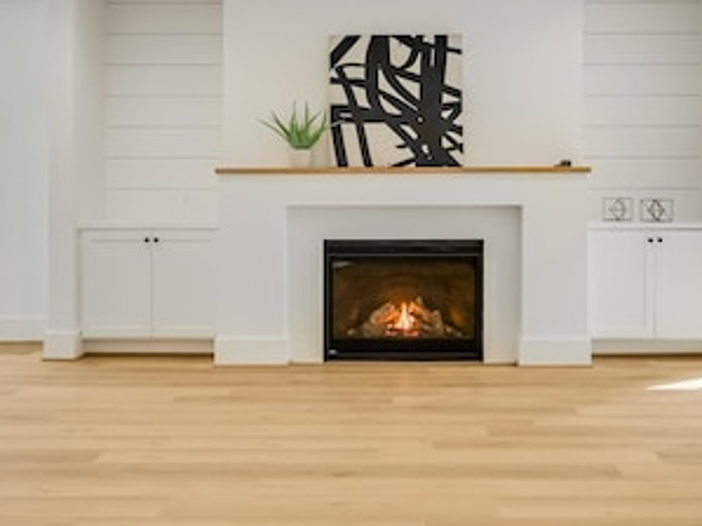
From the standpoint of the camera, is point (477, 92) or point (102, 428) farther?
point (477, 92)

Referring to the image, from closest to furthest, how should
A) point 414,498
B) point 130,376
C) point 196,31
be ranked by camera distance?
point 414,498
point 130,376
point 196,31

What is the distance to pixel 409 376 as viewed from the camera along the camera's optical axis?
5.38m

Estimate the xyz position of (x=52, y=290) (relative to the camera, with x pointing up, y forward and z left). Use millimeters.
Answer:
(-167, 6104, 1964)

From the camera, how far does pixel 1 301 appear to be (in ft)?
22.5

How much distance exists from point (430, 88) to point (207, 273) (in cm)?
194

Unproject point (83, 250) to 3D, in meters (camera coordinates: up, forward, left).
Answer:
(0.10, 6.14, 1.78)

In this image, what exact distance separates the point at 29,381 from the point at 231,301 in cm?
127

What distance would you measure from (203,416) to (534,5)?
3396 millimetres

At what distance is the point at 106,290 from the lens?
616 cm

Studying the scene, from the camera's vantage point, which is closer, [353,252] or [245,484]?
[245,484]

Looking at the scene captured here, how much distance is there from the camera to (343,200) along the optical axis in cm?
576

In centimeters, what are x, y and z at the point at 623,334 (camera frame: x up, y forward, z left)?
(-47, 594, -181)

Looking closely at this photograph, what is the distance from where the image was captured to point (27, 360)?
605 cm

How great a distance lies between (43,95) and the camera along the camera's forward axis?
267 inches

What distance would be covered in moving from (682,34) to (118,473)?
4993mm

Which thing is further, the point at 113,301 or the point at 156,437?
the point at 113,301

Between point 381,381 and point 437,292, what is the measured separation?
3.01ft

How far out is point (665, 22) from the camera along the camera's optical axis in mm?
6368

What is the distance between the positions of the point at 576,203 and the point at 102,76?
3487mm

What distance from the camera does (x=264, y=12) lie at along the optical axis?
5971 millimetres

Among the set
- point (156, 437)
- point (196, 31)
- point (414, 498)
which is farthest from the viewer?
point (196, 31)

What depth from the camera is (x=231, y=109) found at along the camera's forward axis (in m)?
6.04
